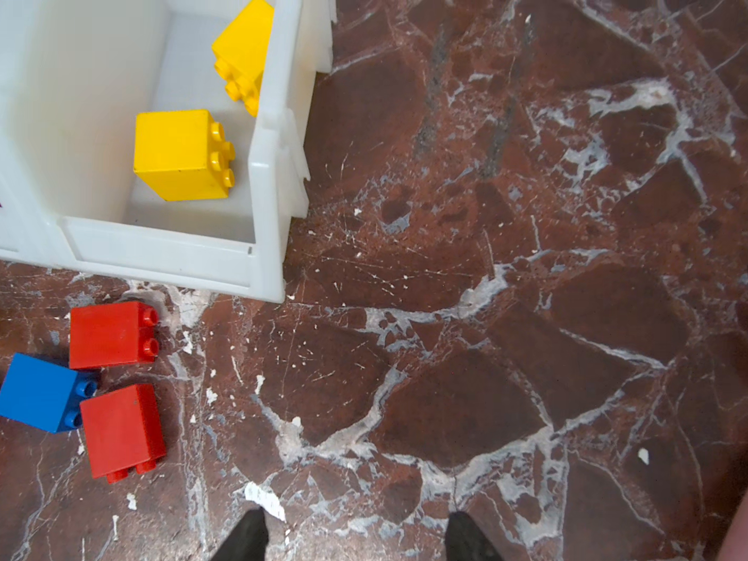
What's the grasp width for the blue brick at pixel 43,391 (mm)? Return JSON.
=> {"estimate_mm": 42}
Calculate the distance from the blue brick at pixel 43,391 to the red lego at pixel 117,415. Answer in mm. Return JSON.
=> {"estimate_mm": 44}
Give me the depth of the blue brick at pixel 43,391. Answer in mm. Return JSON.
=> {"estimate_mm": 194}
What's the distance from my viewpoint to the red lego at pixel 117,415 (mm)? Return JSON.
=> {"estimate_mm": 190}
